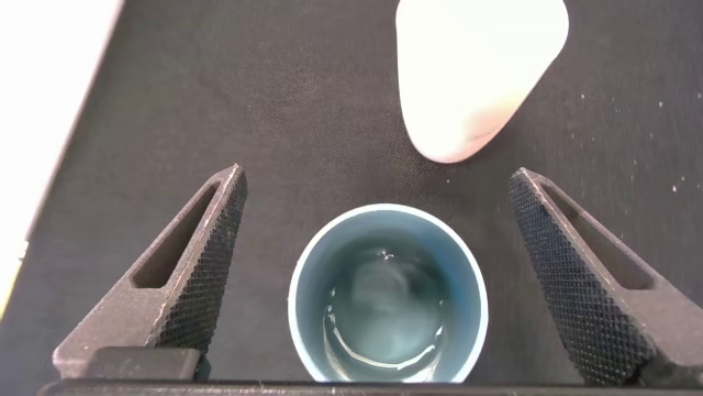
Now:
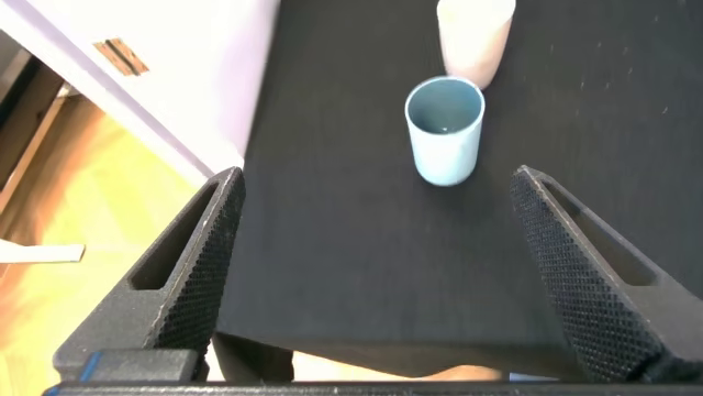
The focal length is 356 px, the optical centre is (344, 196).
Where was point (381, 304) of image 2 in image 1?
out of view
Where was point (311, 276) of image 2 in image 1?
out of view
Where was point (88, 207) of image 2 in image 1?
out of view
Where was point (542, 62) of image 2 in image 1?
[560, 114]
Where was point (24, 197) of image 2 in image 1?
out of view
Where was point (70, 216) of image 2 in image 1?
out of view
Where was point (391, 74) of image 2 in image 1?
[307, 101]
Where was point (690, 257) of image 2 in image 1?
out of view
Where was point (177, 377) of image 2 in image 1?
on the gripper
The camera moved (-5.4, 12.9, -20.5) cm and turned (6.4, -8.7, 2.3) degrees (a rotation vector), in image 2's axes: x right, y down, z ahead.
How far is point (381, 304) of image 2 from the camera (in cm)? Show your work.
Match in image 1: out of view, so can't triangulate
Depth by eye ≈ 35.1 cm
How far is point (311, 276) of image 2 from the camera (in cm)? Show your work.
Match in image 1: out of view, so can't triangulate
Depth by eye ≈ 38.5 cm
